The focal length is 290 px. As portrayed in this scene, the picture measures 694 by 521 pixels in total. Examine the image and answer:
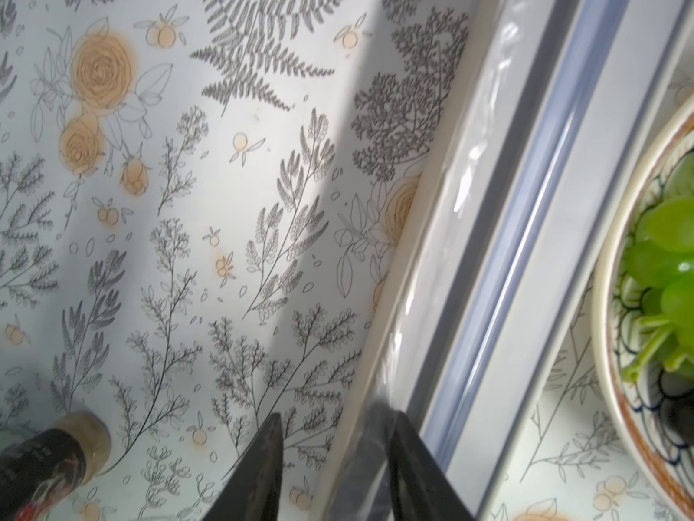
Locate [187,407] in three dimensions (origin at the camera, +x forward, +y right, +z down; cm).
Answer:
(16.8, -9.4, 8.1)

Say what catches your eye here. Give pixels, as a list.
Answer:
- plastic wrap (467, 155)
- grapes (684, 226)

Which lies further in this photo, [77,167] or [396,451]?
[77,167]

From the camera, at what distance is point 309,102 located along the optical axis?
0.15 meters

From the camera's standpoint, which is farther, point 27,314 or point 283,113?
point 27,314

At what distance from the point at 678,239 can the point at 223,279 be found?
191 mm

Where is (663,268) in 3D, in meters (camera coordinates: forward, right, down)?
(0.114, 0.116, 0.003)

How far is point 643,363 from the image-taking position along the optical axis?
120 millimetres

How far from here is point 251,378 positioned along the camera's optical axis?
0.16 metres

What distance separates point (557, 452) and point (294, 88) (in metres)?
0.22

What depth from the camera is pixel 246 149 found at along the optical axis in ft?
0.50

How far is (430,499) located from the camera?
62 mm

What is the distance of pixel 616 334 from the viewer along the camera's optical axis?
127 mm

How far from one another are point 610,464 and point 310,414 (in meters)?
0.15

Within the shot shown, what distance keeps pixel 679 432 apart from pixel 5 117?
1.229ft

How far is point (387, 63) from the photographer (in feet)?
0.47

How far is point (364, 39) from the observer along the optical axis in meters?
0.14

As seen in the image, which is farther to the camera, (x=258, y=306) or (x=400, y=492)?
(x=258, y=306)
